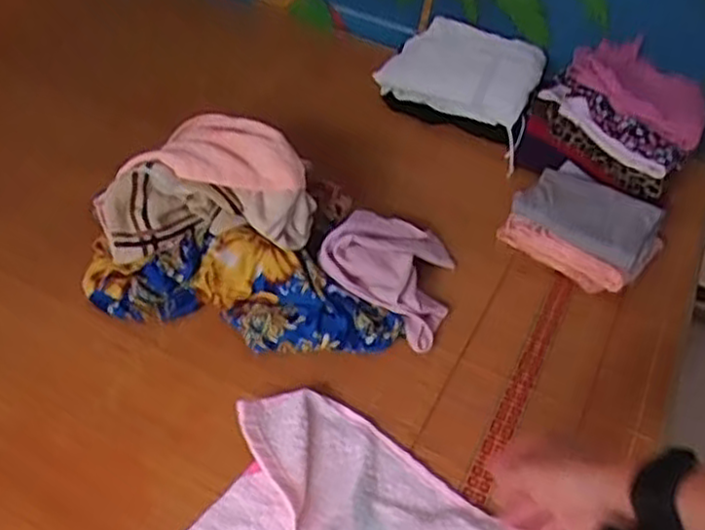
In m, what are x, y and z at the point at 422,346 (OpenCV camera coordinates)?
(0.085, 0.100, 0.906)

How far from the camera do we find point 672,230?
1138 millimetres

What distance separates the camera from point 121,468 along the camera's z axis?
0.757 meters

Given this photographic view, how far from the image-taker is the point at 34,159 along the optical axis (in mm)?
1066

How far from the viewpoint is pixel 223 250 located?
90.5 cm

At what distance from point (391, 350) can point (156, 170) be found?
36.0 centimetres

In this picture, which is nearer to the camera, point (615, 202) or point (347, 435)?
point (347, 435)

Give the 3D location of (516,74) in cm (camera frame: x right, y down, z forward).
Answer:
(26.5, -30.7, 119.1)

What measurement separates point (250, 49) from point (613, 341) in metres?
0.857

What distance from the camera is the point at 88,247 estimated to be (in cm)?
94.0

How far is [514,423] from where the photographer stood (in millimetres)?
845

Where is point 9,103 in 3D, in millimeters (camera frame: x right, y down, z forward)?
(-550, -258, 1183)

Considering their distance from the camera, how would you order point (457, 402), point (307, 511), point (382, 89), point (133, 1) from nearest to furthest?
point (307, 511) → point (457, 402) → point (382, 89) → point (133, 1)

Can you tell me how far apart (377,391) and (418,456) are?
0.092m

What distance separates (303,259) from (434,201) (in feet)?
0.922

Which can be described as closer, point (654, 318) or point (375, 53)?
point (654, 318)

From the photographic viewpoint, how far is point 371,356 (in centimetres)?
88.9

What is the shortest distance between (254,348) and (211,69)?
74.6 cm

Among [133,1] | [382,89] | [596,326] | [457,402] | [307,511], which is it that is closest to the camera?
[307,511]

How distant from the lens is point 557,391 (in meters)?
0.883

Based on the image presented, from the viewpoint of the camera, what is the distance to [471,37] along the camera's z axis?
1216 millimetres

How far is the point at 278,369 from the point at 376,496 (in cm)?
19.2

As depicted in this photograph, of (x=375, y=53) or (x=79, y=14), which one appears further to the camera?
(x=79, y=14)
